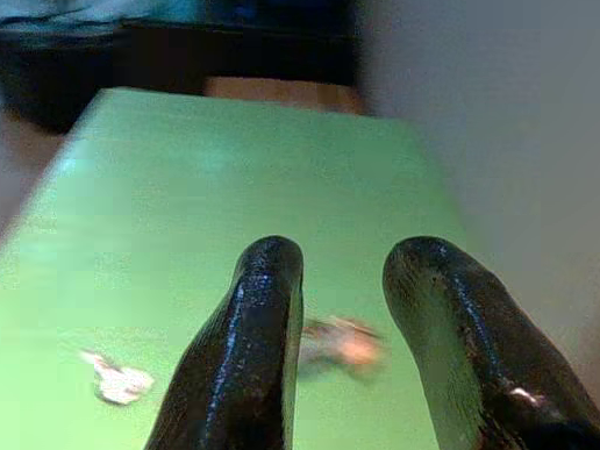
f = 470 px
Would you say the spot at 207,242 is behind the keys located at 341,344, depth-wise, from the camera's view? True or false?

True.

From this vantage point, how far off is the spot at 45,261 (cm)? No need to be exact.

40 cm.

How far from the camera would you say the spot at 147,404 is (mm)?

308 mm.

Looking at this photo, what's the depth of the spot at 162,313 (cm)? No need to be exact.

37 cm.

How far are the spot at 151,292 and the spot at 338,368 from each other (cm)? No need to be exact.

16 cm.

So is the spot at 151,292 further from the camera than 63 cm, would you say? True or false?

False.

